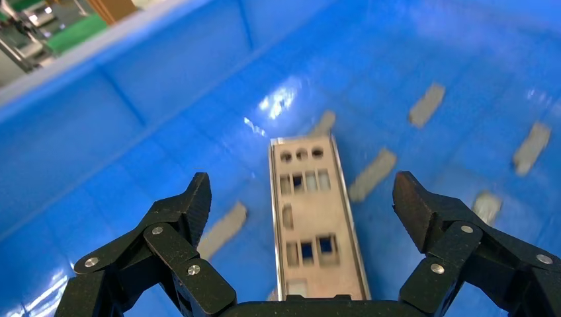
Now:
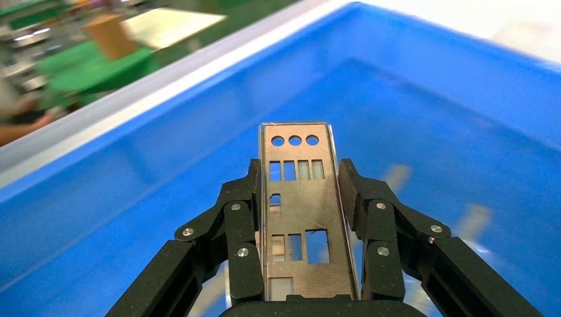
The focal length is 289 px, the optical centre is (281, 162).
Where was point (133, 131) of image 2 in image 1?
[120, 56]
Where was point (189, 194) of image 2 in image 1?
[193, 134]
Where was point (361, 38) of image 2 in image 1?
out of view
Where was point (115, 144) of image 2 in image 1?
[100, 72]
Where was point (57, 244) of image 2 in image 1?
[53, 191]
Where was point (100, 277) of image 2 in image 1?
[99, 223]
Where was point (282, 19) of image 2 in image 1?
out of view
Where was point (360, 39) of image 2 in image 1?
out of view
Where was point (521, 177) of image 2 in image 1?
out of view
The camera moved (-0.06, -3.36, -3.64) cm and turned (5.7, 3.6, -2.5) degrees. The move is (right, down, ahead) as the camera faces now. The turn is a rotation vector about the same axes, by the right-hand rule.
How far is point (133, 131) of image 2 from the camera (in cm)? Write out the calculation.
In image 1: (120, 56)
Lens distortion: small
Corrected for the turn = (120, 56) rotated by (-5.7, -3.6, 2.5) degrees = (105, 77)
Parallax in y = 77 - 131 = -54 px
Pixels from centre = 77 - 162 = -85 px
Depth = (focal length * move down - pixels from centre * move ahead) / parallax = (289 * (-3.36) - (-85) * (-3.64)) / (-54) = (-971.04 - 309.4) / (-54) = -1280.44 / (-54) = 23.7 cm
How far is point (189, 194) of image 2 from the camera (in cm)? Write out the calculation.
In image 1: (193, 134)
Lens distortion: small
Corrected for the turn = (193, 134) rotated by (-5.7, -3.6, 2.5) degrees = (174, 158)
Parallax in y = 158 - 194 = -36 px
Pixels from centre = 158 - 162 = -4 px
Depth = (focal length * move down - pixels from centre * move ahead) / parallax = (289 * (-3.36) - (-4) * (-3.64)) / (-36) = (-971.04 - 14.56) / (-36) = -985.6 / (-36) = 27.4 cm
